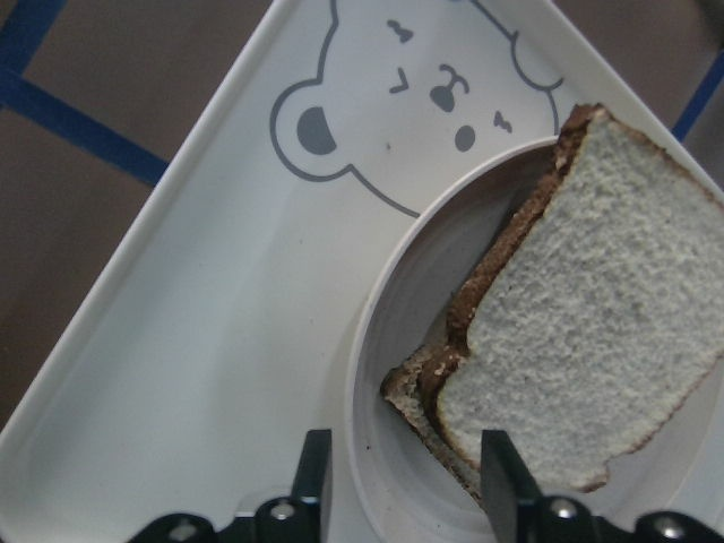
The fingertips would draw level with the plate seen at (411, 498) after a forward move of 6.0 centimetres.
